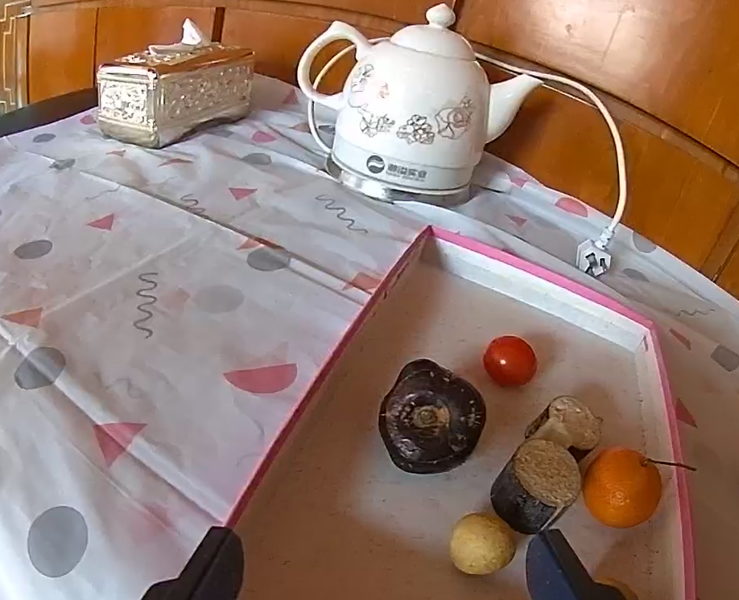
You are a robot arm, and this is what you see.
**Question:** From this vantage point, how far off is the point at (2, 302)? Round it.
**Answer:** 10 in

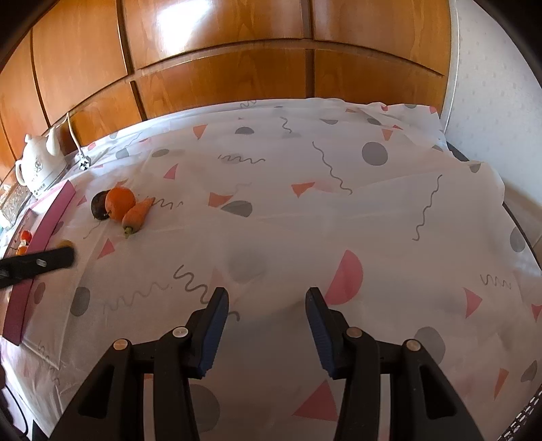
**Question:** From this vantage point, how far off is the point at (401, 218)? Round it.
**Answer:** 7 in

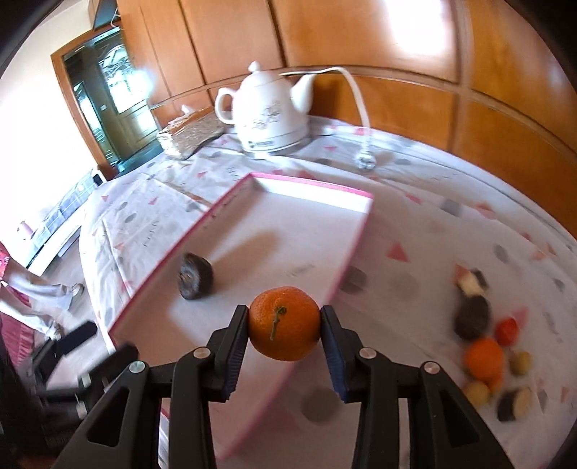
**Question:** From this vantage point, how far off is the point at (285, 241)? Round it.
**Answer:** 10 in

